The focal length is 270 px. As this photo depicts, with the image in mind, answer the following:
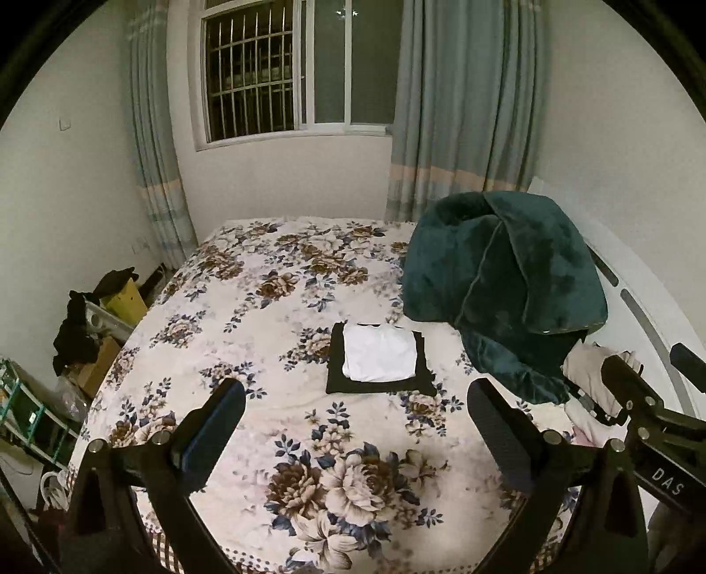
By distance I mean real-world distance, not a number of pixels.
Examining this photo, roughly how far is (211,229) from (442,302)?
1.785 m

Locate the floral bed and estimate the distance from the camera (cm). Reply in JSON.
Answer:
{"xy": [247, 318], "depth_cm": 93.5}

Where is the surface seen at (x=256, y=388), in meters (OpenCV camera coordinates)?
(-0.289, 0.262, 0.726)

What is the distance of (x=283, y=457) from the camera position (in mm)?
578

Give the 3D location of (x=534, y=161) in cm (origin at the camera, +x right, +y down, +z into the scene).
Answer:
(112.2, -85.5, 126.3)

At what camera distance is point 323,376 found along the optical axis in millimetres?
777

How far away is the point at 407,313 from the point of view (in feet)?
3.145

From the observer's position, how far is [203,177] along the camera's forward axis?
5.201 ft

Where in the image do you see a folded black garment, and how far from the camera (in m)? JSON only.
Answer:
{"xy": [336, 380], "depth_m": 0.753}

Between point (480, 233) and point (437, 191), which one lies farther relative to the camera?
point (437, 191)

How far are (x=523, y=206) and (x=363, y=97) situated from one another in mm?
1156

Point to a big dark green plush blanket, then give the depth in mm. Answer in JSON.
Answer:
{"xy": [503, 292], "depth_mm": 854}

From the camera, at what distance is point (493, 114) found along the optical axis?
3.720ft

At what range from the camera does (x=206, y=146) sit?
149.4 cm

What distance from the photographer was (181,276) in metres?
1.129

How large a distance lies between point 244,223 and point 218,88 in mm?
1115

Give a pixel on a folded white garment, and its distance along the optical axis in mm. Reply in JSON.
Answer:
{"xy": [381, 358], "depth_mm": 758}

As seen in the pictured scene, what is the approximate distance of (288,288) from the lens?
1.065 metres

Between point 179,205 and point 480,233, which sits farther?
point 179,205

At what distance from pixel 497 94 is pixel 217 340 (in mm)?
1826
